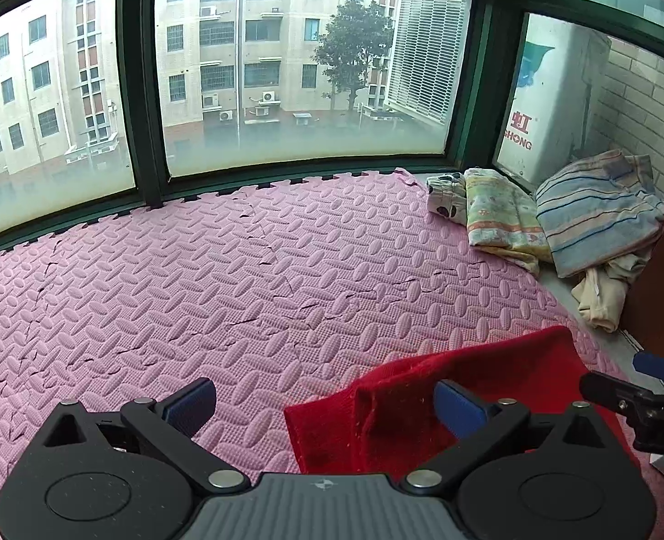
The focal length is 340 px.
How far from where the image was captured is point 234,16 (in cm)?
38.7

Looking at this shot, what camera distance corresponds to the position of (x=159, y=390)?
0.775 feet

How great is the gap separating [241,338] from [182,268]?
0.129 m

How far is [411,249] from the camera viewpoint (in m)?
0.413

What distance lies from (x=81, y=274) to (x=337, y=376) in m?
0.332

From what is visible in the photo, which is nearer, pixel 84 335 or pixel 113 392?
pixel 113 392

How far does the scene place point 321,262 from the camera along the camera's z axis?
0.380 meters

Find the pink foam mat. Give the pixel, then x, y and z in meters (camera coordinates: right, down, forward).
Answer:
(186, 274), at (-0.158, 0.003, 0.348)

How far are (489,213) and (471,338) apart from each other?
0.682 ft

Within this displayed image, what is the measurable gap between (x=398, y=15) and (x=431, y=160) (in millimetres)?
314

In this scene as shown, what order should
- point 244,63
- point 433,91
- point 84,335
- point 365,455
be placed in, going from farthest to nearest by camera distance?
1. point 433,91
2. point 244,63
3. point 84,335
4. point 365,455

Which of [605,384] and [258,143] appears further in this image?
[258,143]

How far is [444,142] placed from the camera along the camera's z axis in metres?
0.682

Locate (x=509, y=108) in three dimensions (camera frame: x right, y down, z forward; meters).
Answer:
(0.387, -0.361, 0.610)

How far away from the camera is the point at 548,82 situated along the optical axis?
2.102 feet

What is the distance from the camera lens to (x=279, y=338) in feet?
0.953

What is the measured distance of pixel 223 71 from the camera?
44.1 centimetres

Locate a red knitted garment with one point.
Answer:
[396, 389]

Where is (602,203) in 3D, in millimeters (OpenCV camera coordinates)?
(379, -103, 359)
